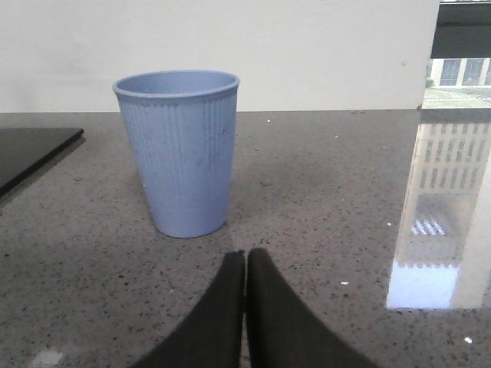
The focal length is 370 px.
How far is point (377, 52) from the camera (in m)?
0.537
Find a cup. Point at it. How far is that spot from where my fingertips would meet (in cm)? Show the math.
Where the fingertips would meet: at (250, 277), depth ≈ 11.7 cm
Cup: at (182, 150), depth ≈ 23.3 cm
Ahead = object depth − fingertip depth = 23.3 − 11.7 = 11.6 cm
Right of the fingertips ≈ -4.1 cm
Down from the fingertips ≈ -4.8 cm
Total distance = √(ahead² + right² + down²) = √(11.6² + (-4.1)² + (-4.8)²) = 13.2 cm
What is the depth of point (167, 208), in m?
0.259
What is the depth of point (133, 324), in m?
0.201
